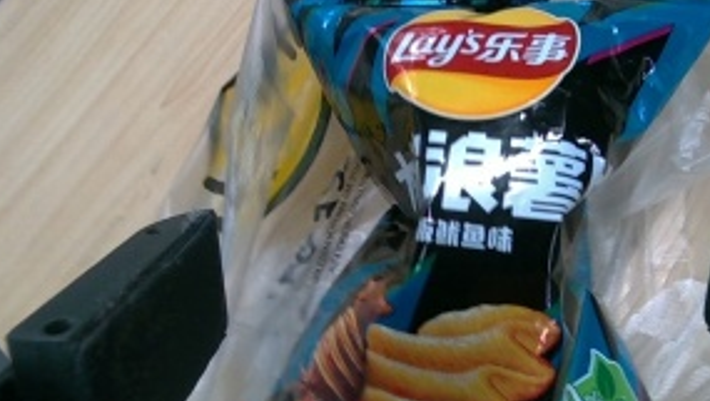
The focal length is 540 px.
the crisp bag located at (479, 225) depth: 0.141 m
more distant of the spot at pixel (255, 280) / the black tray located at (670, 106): Black tray not visible
depth reading for the spot at pixel (643, 18): 0.161 m
